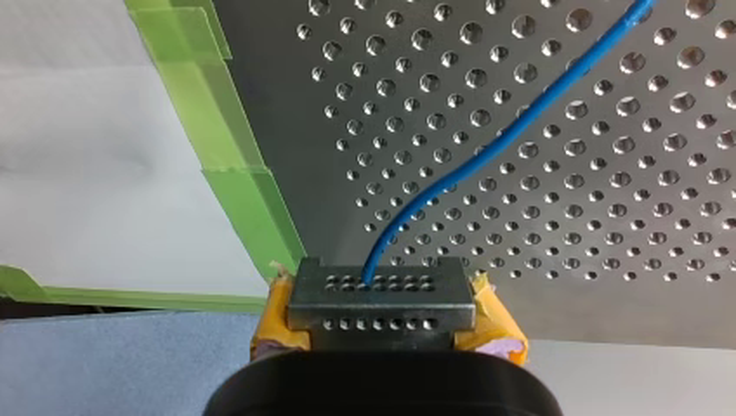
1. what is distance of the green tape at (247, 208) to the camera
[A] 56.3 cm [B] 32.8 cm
[B] 32.8 cm
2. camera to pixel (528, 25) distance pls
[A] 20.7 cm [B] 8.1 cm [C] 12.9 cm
[A] 20.7 cm
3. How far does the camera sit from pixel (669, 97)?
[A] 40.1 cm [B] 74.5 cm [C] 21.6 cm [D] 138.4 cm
[C] 21.6 cm
